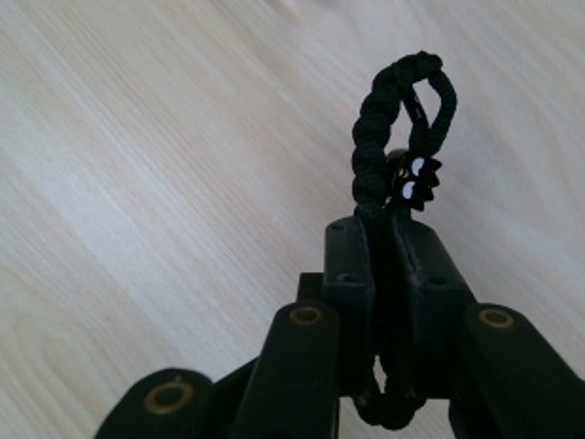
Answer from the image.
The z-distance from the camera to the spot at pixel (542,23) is 15 centimetres.
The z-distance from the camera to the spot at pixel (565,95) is 14 centimetres.
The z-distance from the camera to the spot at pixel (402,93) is 9 centimetres.
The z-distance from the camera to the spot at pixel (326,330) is 7 centimetres.
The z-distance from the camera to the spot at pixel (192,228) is 16 centimetres.
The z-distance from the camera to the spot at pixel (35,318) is 16 centimetres.
